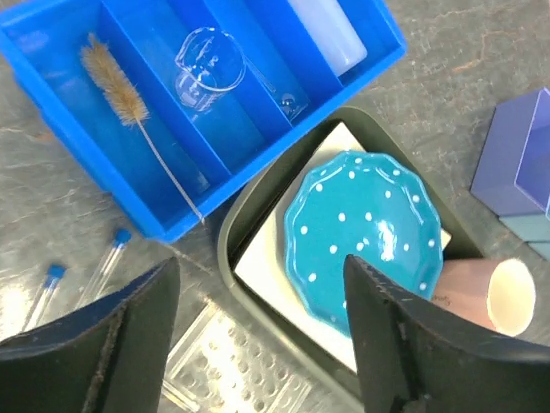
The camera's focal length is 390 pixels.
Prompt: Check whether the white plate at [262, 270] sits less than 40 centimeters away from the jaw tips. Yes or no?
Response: Yes.

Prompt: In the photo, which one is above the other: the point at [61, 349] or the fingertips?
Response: The fingertips.

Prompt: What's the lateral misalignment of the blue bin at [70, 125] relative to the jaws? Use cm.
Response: Left: 13.8 centimeters.

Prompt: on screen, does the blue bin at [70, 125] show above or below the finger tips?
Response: Above.

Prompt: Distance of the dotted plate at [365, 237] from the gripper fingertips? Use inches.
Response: 11.6 inches.

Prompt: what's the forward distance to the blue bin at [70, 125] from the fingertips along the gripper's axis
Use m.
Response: 0.148 meters.

